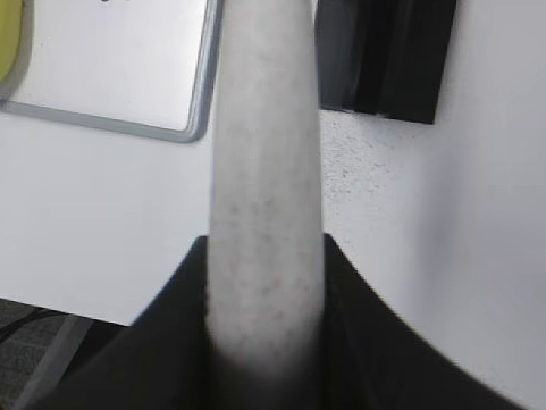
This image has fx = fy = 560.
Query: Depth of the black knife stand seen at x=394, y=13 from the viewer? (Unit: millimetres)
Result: 203 millimeters
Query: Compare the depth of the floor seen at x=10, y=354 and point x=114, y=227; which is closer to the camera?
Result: point x=114, y=227
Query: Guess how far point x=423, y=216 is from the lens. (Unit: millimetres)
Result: 329 millimeters
